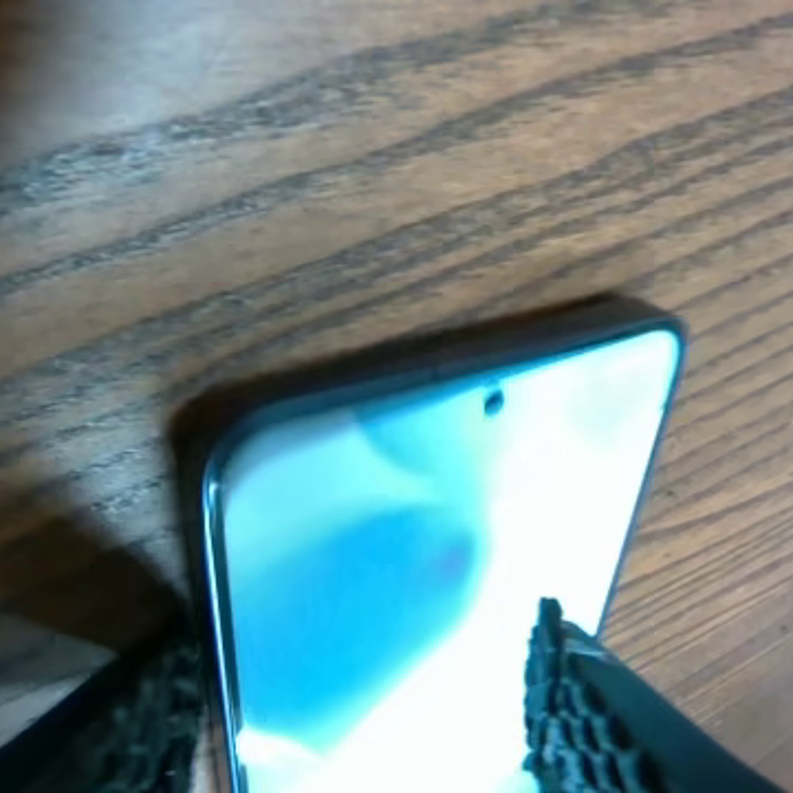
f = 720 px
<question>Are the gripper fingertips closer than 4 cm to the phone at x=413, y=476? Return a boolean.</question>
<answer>true</answer>
